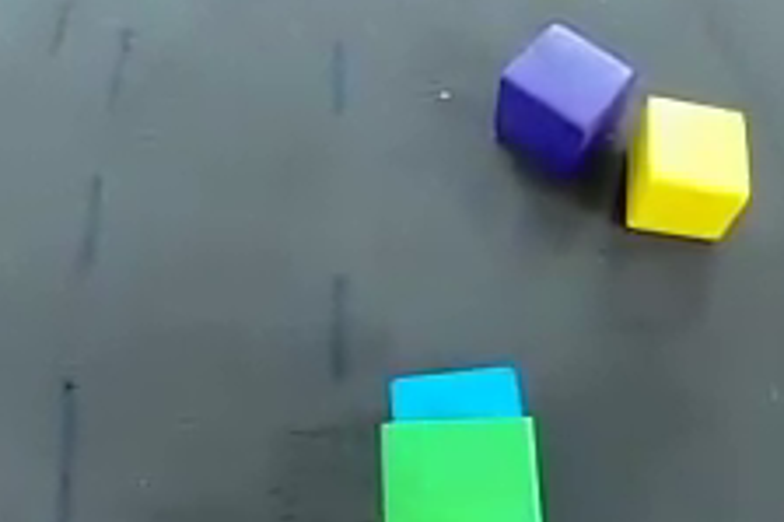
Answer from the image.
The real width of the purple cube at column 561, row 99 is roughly 3.5 centimetres.
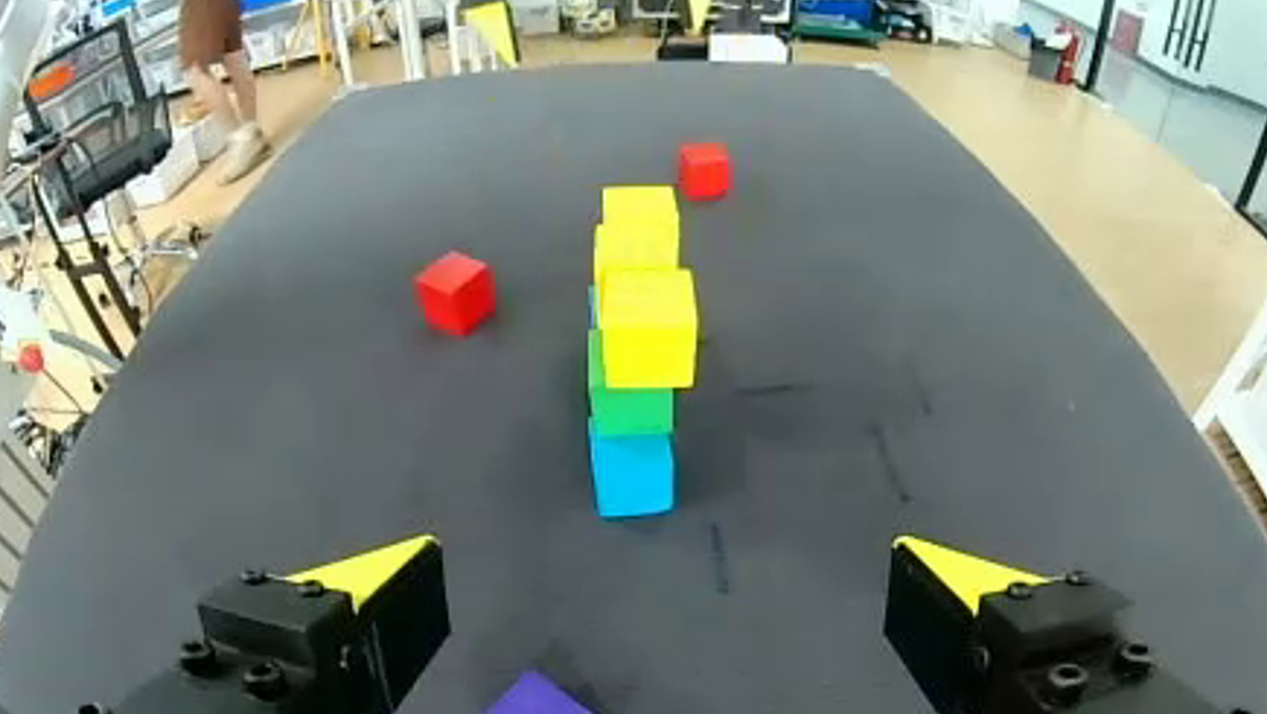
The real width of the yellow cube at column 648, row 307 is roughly 3.1 centimetres.
